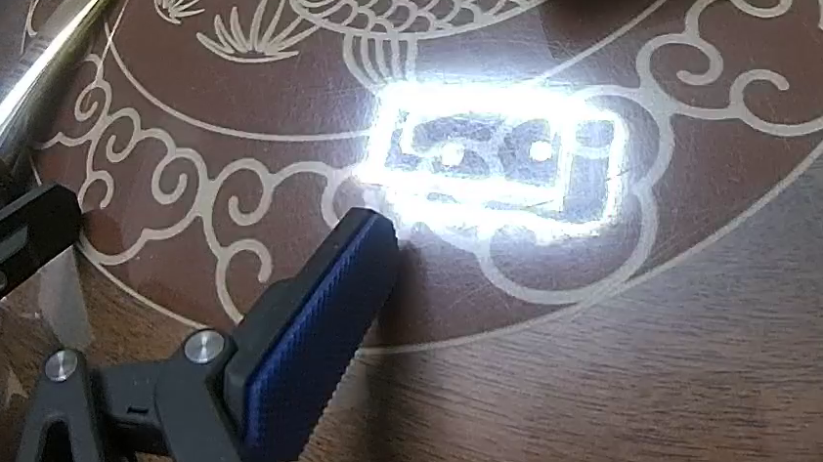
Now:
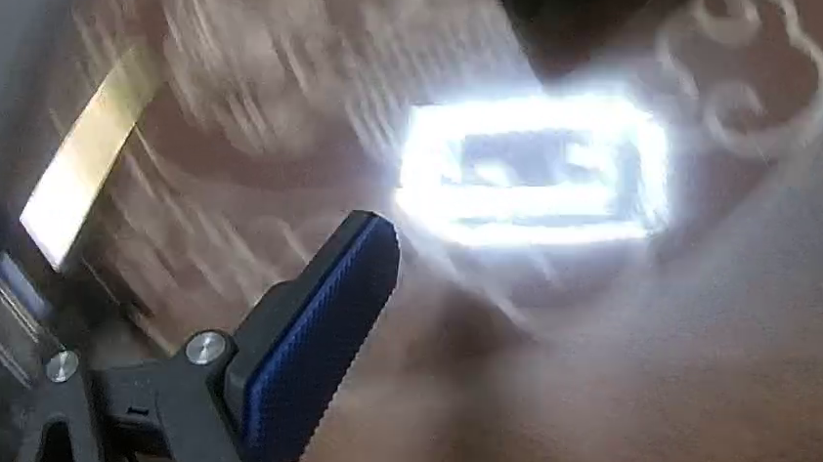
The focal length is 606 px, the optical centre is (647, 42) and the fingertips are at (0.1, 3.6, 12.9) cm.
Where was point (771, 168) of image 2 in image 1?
[792, 152]
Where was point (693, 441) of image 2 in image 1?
[681, 438]
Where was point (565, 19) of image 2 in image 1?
out of view
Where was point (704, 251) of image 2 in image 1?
[716, 232]
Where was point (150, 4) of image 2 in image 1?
out of view
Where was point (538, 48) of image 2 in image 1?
[555, 5]
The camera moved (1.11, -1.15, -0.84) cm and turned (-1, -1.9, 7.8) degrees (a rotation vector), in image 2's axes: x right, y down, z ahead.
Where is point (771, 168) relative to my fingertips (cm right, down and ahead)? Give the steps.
Same point in image 1: (792, 152)
Lens distortion: small
Without the rotation = (792, 152) rotated by (1, 1.9, -7.8) degrees = (826, 120)
Parallax in x = 826 - 771 = 55 px
Pixels from centre = 826 - 647 = 179 px
Depth = (focal length · move right - pixels from centre · move ahead) / parallax = (606 · 1.11 - 179 · (-0.84)) / 55 = (672.66 - (-150.36)) / 55 = 823.02 / 55 = 15.0 cm
Right of the camera ≈ 3.2 cm
Down from the camera ≈ 3.2 cm
From the fingertips = (right, down, depth) - fingertips = (3.2, 3.2, 15.0) - (0.1, 3.6, 12.9) = (3.1, -0.4, 2.1) cm
If I closed now, would that point be between the fingertips? no
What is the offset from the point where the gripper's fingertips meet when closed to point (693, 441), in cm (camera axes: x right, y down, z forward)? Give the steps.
Same point in image 1: (681, 438)
Lens distortion: too large to triangulate
Depth ≈ 11.2 cm
Right of the camera ≈ 1.0 cm
Down from the camera ≈ 8.8 cm
From the fingertips = (right, down, depth) - fingertips = (1.0, 8.8, 11.2) - (0.1, 3.6, 12.9) = (0.9, 5.2, -1.7) cm
If I closed now, would that point be between the fingertips? no
